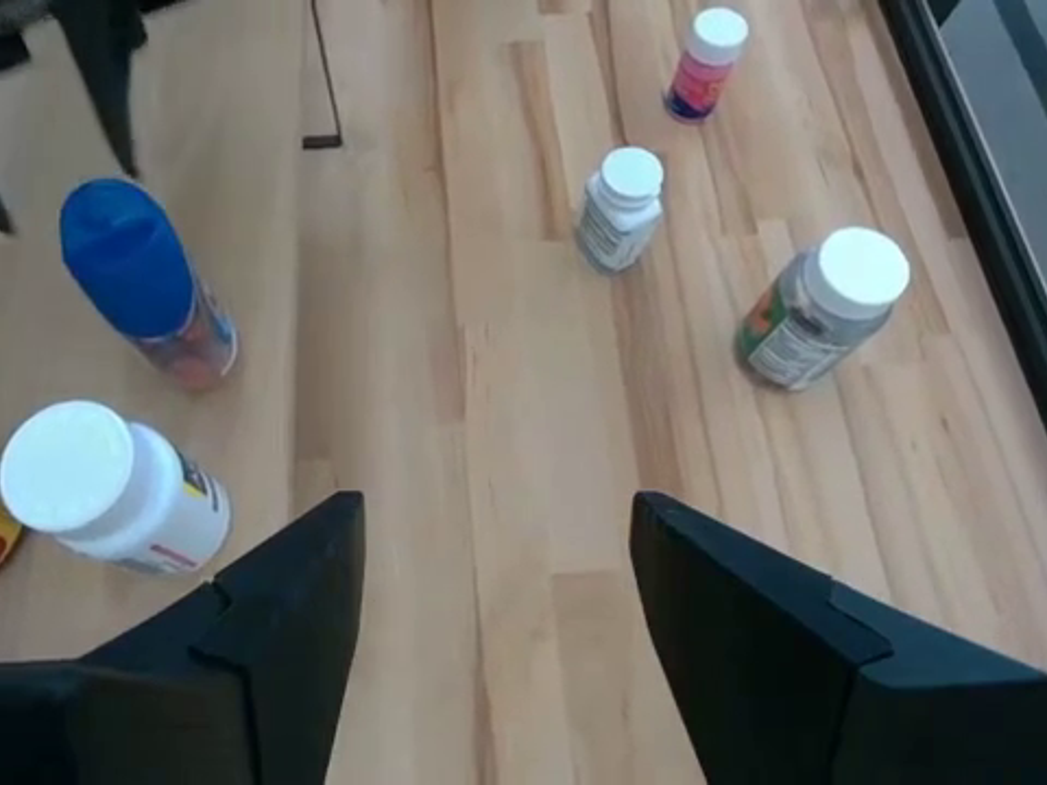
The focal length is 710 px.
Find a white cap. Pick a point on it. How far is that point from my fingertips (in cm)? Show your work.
Where the fingertips would meet: pixel (508, 517), depth ≈ 10.9 cm
White cap: pixel (860, 269), depth ≈ 38.7 cm
Ahead = object depth − fingertip depth = 38.7 − 10.9 = 27.8 cm
Right of the fingertips ≈ 22.1 cm
Down from the fingertips ≈ -8.9 cm
Total distance = √(ahead² + right² + down²) = √(27.8² + 22.1² + (-8.9)²) = 36.6 cm
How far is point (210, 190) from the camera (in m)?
0.377
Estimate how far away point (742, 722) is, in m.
0.076
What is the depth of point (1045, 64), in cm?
173.7
